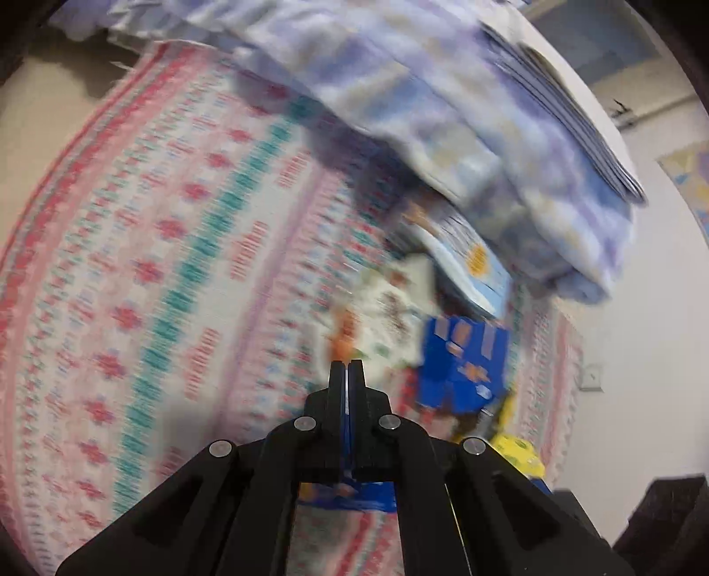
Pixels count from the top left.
For the surface at 128,175 and the surface at 223,134, which is farther from the camera?
A) the surface at 223,134
B) the surface at 128,175
-> A)
the surface at 129,195 further than 6 cm from cam
A) Yes
B) No
-> A)
So how far is the surface at 129,195 from the surface at 153,252?
A) 6.8 cm
B) 4.1 cm
-> B)
Nearer to camera: the surface at 503,207, or the surface at 220,246?
A) the surface at 220,246
B) the surface at 503,207
-> A)
Can you measure the surface at 223,134 to the surface at 220,246?
A) 4.7 cm
B) 13.8 cm
C) 8.1 cm
D) 23.7 cm
-> C)
Please report the distance between the lens and the surface at 153,252.
A) 26.8 cm
B) 12.5 cm
C) 5.9 cm
D) 57.1 cm
-> B)
